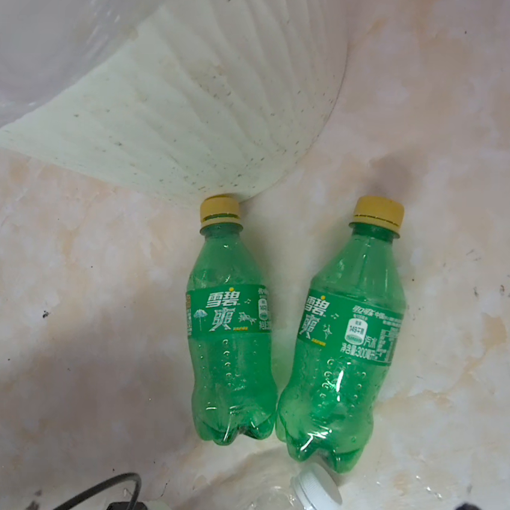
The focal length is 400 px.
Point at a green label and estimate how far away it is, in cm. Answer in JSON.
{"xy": [347, 326], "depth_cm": 23.5}
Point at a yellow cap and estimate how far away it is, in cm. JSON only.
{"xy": [375, 210], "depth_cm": 24.8}
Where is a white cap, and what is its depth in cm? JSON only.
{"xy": [315, 489], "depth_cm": 26.3}
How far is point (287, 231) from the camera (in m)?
0.316
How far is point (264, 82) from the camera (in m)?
0.208
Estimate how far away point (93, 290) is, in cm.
38.6
